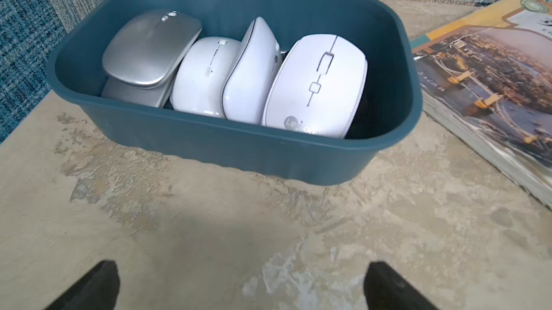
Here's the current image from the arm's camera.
<question>Along the approach direction, how far must the gripper still advance to reach the storage box seen at (299, 9)? In inches, please. Number only.</question>
<answer>8</answer>
<question>Determine if the end effector, advanced 16 in along its pointing direction, would still be short of the book seen at (524, 69). Yes or no?</question>
<answer>no</answer>
<question>Compute the x-y correction (tool frame, no approach) needed to point the gripper at the book seen at (524, 69). In inches, please. Number only. Use signs: + is right and down.</question>
<answer>10, -1</answer>
<question>Compute the lateral displacement of the white mouse seen at (320, 82) from the center of the fingertips. In inches, please. Number only. Positive means right.</question>
<answer>2</answer>
